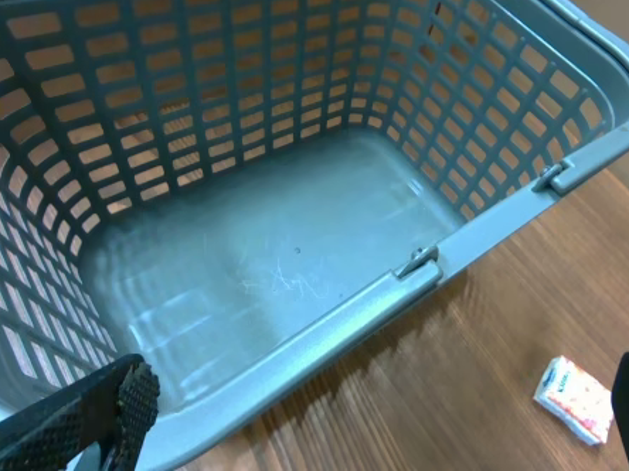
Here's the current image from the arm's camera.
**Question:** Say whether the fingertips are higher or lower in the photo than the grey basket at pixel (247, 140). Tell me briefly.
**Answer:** In the photo, the fingertips appear lower than the grey basket at pixel (247, 140).

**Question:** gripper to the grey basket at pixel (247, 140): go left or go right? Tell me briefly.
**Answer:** Left, that's it.

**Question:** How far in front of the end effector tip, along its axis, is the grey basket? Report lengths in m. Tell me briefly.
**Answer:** The grey basket: 0.395 m.

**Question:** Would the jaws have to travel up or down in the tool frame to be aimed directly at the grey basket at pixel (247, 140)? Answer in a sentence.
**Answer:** Move down.

